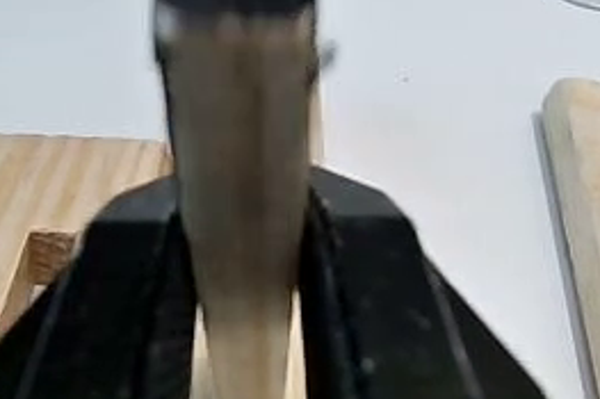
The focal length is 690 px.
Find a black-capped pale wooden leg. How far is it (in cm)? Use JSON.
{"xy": [238, 117], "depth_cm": 5.8}
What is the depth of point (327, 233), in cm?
7.6
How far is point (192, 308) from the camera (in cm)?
8.3
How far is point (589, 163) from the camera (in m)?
0.192
